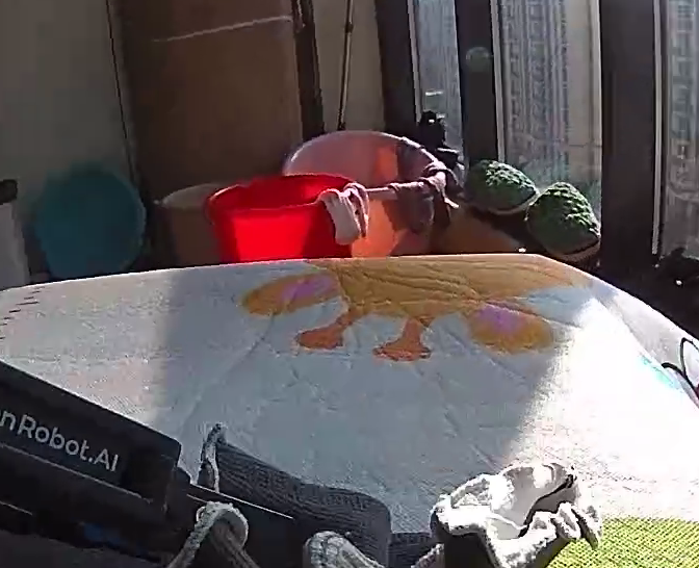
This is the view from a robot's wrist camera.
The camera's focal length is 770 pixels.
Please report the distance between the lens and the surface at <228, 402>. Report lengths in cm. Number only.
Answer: 36
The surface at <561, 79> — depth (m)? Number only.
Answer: 1.55
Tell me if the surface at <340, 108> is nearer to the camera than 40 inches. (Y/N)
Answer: N
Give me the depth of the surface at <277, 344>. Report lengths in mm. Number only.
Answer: 415
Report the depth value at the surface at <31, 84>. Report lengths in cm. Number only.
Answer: 215
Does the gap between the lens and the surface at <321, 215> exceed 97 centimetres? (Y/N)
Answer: Y
